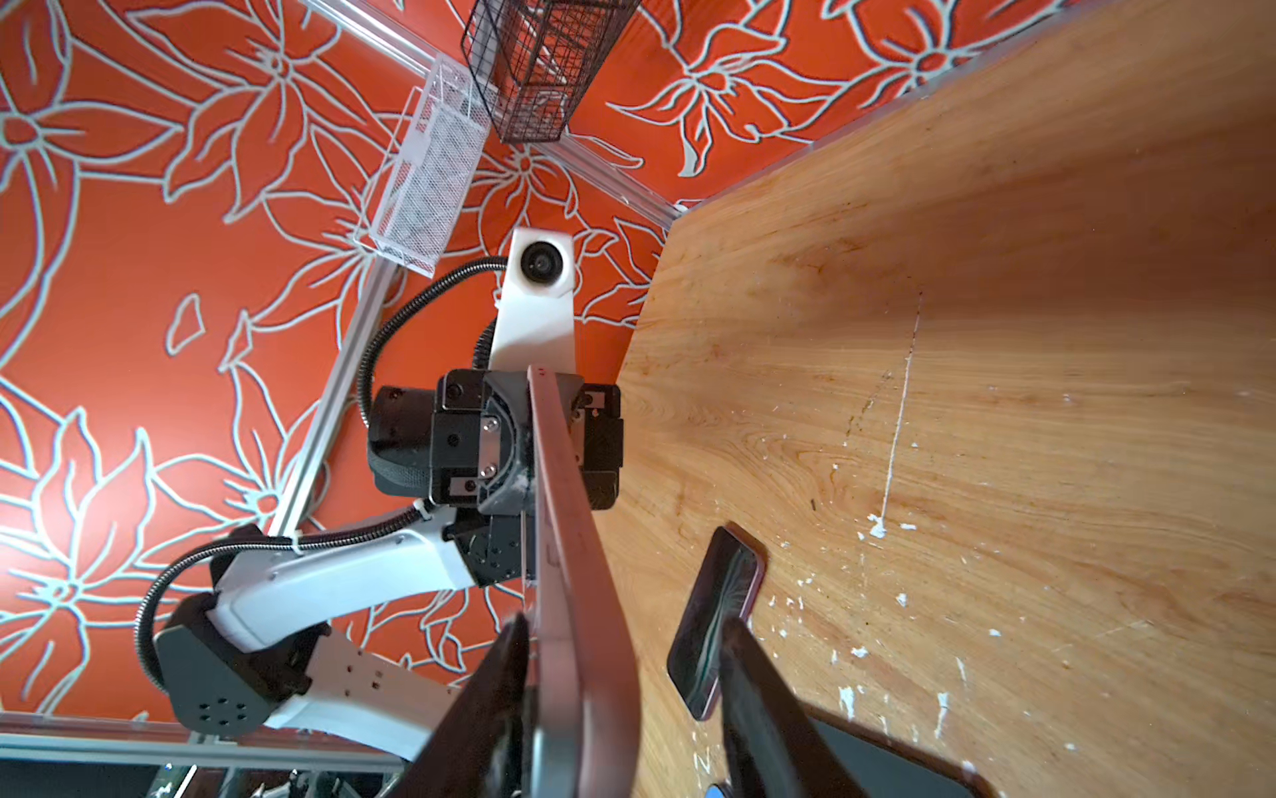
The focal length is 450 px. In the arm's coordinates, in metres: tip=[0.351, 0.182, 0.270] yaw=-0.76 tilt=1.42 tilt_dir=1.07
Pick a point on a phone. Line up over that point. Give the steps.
Phone: pixel (724, 591)
Where the gripper would land: (1135, 754)
Error right in the picture ≈ -0.212 m
Error up in the picture ≈ 0.138 m
Picture right, in the arm's axes = (cos(yaw), sin(yaw)) = (cos(-0.76), sin(-0.76)) = (0.725, -0.689)
Picture up, in the arm's axes = (-sin(yaw), cos(yaw)) = (0.689, 0.725)
Move = error right × picture right + error up × picture up = -0.212 × (0.725, -0.689) + 0.138 × (0.689, 0.725) = (-0.059, 0.246) m
Target = tip + move = (0.351, 0.182) + (-0.059, 0.246) = (0.292, 0.428) m
Distance to move = √((-0.059)² + 0.246²) = 0.253 m
Lined up already (within 0.02 m)? 0.253 ≥ 0.02, so no
